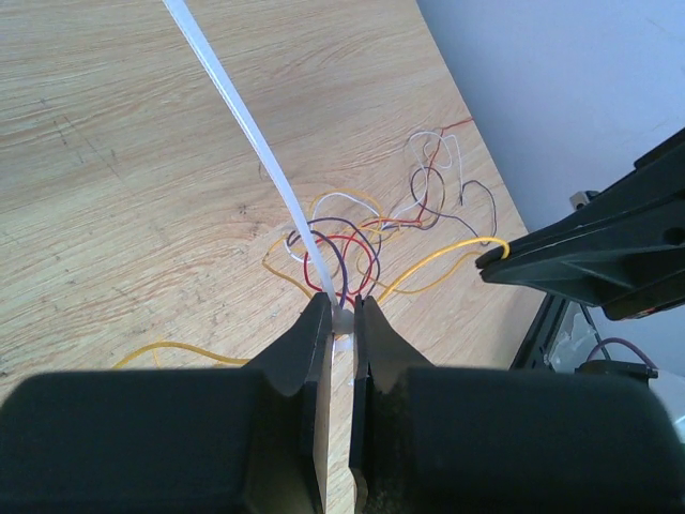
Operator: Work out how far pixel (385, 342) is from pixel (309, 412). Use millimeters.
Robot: 32
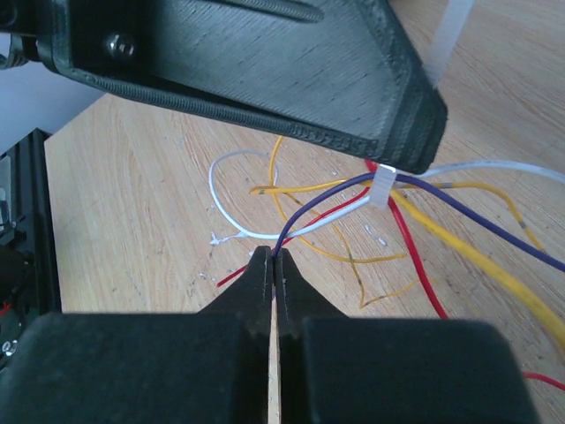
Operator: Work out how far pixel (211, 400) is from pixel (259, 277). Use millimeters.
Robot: 75
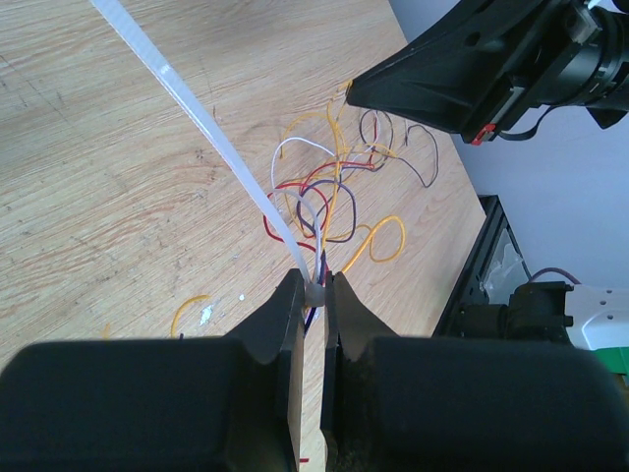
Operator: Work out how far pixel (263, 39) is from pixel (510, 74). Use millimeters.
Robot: 259
